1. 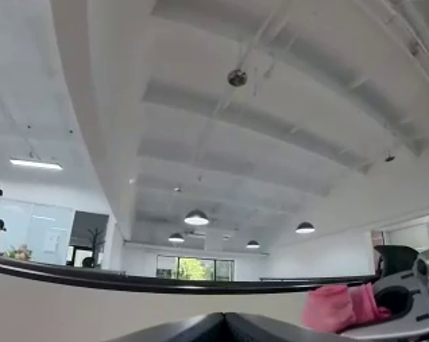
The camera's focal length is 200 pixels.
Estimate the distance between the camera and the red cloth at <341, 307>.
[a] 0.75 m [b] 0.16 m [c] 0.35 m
b
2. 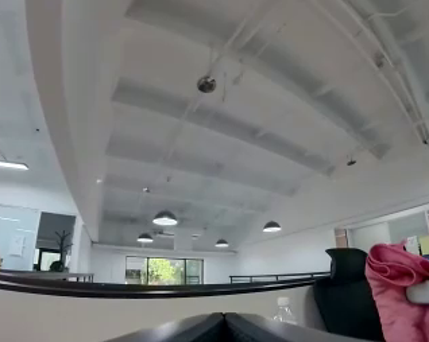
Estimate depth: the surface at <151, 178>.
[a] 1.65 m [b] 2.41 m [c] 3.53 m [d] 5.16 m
d
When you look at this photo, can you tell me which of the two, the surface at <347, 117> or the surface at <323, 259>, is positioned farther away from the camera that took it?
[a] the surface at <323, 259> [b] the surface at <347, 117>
a
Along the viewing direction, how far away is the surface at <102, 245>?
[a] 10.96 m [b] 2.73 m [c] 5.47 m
c
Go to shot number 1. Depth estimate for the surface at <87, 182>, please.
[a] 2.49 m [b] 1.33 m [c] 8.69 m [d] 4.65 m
d
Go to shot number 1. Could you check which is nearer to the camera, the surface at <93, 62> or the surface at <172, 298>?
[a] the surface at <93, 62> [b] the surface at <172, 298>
b
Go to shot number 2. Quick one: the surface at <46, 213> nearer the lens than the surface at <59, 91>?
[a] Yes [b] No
b
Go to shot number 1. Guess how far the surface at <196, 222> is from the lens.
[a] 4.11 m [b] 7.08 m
a
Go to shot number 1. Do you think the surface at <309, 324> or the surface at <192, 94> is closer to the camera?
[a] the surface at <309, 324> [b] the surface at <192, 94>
a
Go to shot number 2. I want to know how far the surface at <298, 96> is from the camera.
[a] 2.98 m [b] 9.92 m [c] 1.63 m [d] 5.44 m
a
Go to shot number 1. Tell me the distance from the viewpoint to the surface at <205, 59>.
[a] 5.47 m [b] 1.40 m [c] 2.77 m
c
